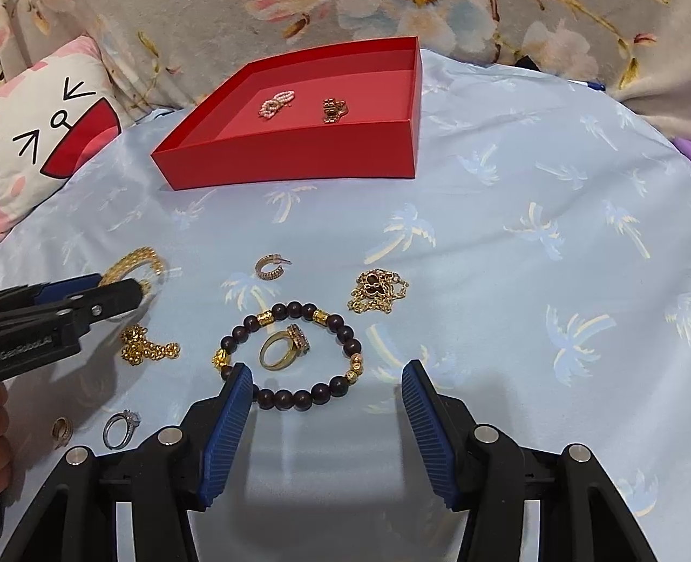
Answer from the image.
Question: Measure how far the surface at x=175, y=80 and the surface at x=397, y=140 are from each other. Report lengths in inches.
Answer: 21.4 inches.

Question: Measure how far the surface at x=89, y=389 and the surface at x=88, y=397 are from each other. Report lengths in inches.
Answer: 0.2 inches.

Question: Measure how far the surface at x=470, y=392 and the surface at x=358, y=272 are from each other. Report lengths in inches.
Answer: 3.5 inches.

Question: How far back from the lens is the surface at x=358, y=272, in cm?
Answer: 18.5 centimeters.

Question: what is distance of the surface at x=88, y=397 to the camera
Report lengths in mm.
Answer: 143 millimeters.

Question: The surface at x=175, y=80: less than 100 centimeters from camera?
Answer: Yes.

